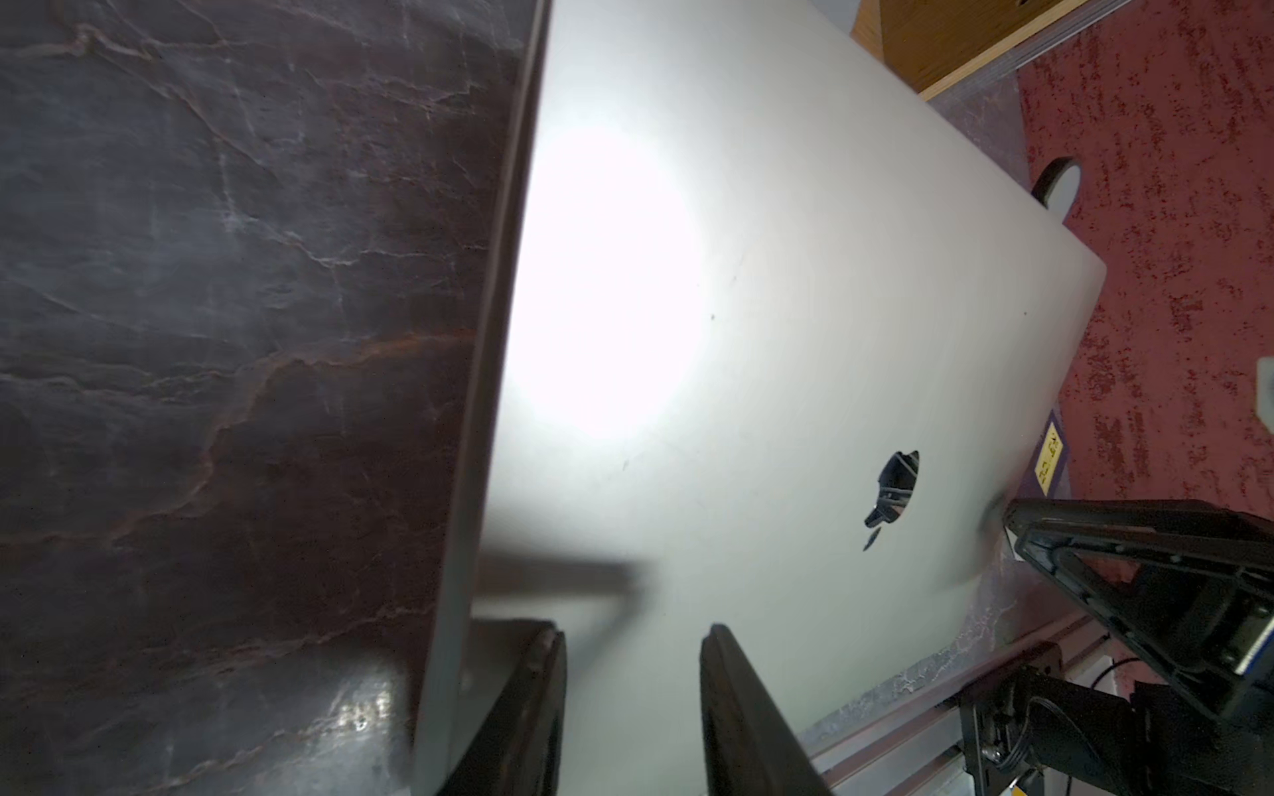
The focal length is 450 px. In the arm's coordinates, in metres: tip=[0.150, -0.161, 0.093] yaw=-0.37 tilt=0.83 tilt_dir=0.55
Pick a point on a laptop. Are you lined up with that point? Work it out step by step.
Laptop: pixel (789, 305)
Going straight down, the gripper lands at: (618, 638)
Offset right in the picture ≈ 0.031 m
Offset up in the picture ≈ 0.071 m
Picture right, in the arm's axes = (cos(yaw), sin(yaw)) = (cos(-0.37), sin(-0.37)) = (0.932, -0.362)
Picture up, in the arm's axes = (-sin(yaw), cos(yaw)) = (0.362, 0.932)
Move = offset right × picture right + offset up × picture up = 0.031 × (0.932, -0.362) + 0.071 × (0.362, 0.932) = (0.055, 0.055) m
New position = tip + move = (0.150, -0.161) + (0.055, 0.055) = (0.205, -0.106) m
Distance to move = √(0.055² + 0.055²) = 0.078 m
Lined up (within 0.02 m)? 0.078 ≥ 0.02, so no
